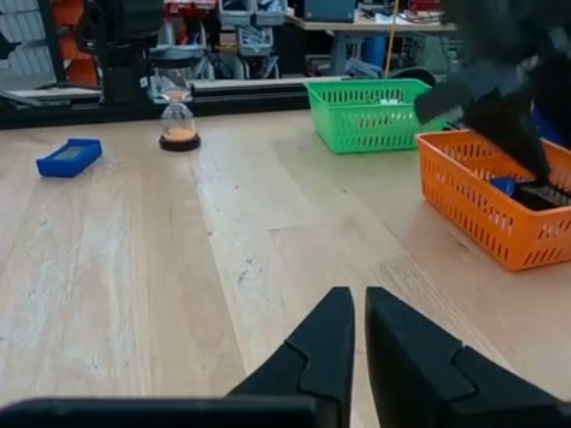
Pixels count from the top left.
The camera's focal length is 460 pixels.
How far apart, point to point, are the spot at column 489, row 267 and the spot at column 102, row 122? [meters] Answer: 0.489
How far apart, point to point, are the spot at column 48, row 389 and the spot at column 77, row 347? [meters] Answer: 0.028
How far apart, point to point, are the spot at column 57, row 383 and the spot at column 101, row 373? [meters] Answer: 0.021
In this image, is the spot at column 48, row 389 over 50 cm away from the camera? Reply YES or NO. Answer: NO.
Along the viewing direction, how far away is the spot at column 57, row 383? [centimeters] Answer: 23.9
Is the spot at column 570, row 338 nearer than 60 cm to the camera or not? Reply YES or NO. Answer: YES.
